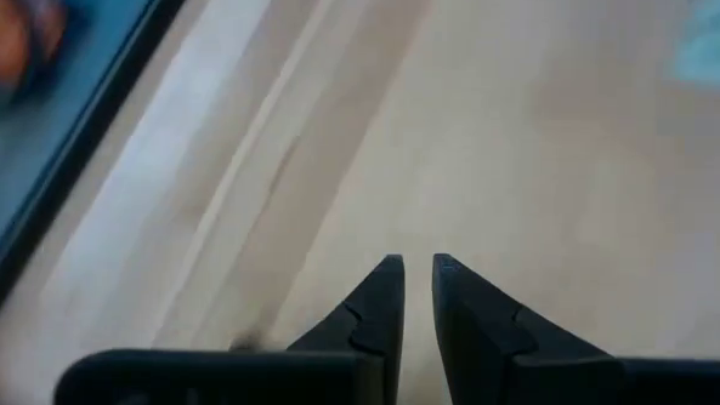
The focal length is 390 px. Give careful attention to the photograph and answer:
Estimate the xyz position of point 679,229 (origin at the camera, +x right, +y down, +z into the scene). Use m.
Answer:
(0.162, 0.014, 0.194)

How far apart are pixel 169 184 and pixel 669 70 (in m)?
0.346

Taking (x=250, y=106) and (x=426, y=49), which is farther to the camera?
(x=250, y=106)

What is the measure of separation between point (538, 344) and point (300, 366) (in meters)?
0.041

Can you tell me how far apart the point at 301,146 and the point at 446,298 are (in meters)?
0.216

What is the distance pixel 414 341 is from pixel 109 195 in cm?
27.8

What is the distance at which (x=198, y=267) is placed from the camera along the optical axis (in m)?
0.281

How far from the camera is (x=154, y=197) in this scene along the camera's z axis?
0.314 meters

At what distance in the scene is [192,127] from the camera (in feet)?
1.064

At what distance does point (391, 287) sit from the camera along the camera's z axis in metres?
0.082

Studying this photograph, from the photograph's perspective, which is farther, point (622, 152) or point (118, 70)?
point (118, 70)

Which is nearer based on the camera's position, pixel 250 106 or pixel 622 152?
pixel 622 152

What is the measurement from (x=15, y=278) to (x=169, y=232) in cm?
15.6

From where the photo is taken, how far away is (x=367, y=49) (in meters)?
0.291

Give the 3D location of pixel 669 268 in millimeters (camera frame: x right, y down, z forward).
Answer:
(154, 33, 190)

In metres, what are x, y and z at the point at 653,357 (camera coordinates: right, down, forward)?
(0.144, 0.076, 0.188)

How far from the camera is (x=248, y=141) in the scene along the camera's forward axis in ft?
0.988

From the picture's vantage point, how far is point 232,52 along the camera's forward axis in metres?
0.336

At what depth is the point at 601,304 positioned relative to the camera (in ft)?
0.640

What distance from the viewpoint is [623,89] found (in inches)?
8.77

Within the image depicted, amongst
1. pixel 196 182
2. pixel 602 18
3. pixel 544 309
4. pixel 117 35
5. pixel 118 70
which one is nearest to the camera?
pixel 544 309

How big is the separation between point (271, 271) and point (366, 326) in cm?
20.7

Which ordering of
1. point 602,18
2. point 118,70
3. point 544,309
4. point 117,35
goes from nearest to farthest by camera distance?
point 544,309 < point 602,18 < point 118,70 < point 117,35
